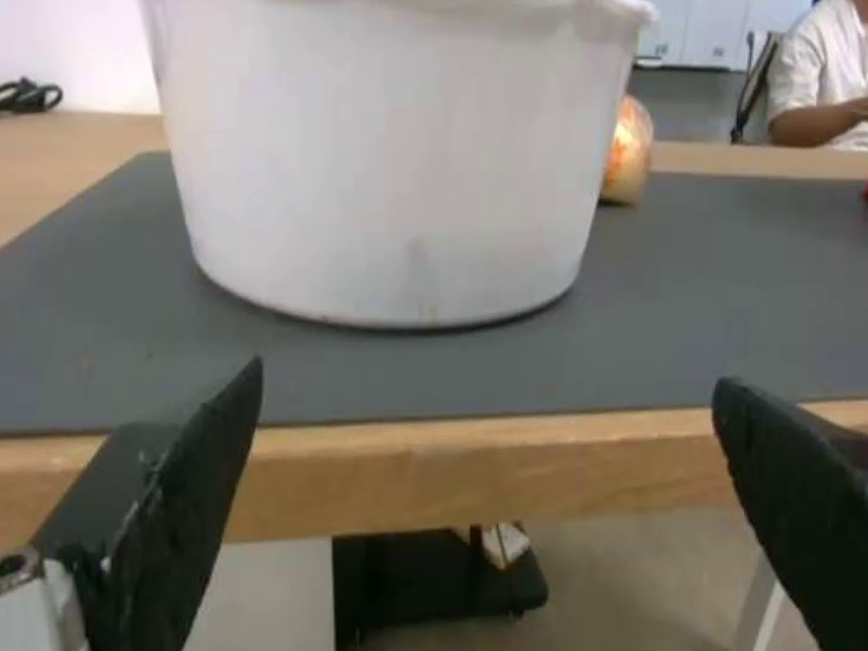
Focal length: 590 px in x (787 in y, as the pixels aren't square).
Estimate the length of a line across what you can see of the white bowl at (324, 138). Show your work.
True span ≈ 18.1 cm
Edge pixels: (166, 124), (604, 165)
Apparent span = √((604 − 166)² + (165 − 124)²) = 440 px
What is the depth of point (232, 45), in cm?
19.2
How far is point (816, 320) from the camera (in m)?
0.30
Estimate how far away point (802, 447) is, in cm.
10.0
